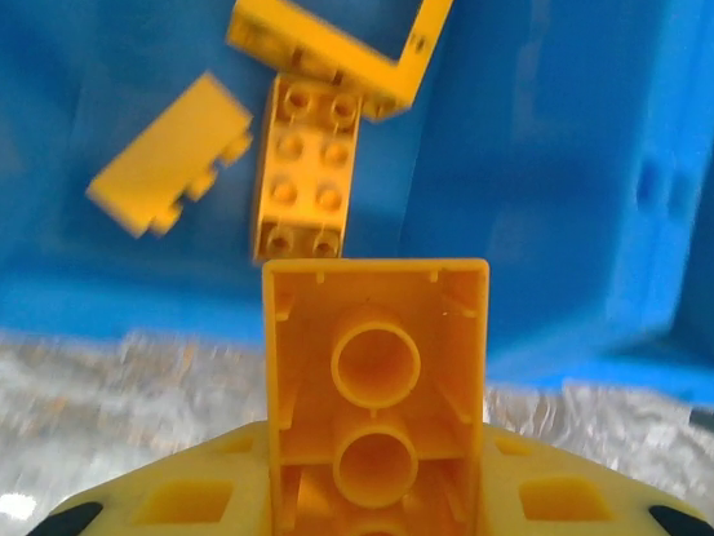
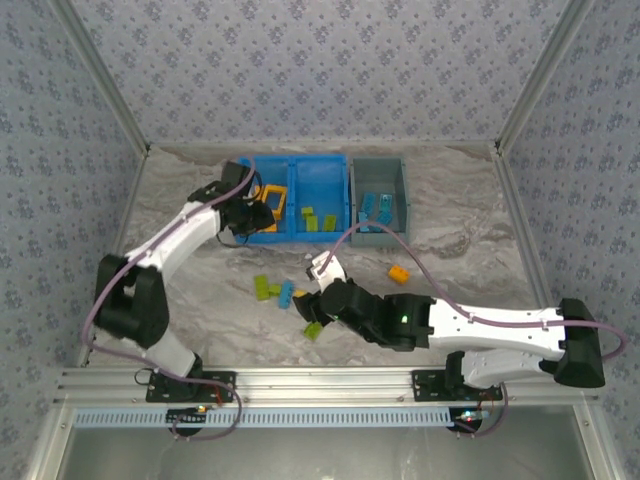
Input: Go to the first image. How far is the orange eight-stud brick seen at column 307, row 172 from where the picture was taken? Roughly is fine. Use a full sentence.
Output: The orange eight-stud brick seen at column 307, row 172 has a depth from the camera of 18 centimeters.
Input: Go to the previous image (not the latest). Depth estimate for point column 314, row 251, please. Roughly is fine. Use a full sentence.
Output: The depth of point column 314, row 251 is 18 centimeters.
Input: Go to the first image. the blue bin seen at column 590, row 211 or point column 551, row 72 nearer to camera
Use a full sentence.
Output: Of point column 551, row 72 and the blue bin seen at column 590, row 211, the one nearer the lens is the blue bin seen at column 590, row 211.
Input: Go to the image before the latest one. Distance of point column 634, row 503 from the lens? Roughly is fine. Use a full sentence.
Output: The distance from the camera to point column 634, row 503 is 6 centimeters.
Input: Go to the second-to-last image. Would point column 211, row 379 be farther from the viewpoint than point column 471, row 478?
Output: yes
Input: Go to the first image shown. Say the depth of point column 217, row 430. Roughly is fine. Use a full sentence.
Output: Point column 217, row 430 appears at a camera distance of 20 centimeters.
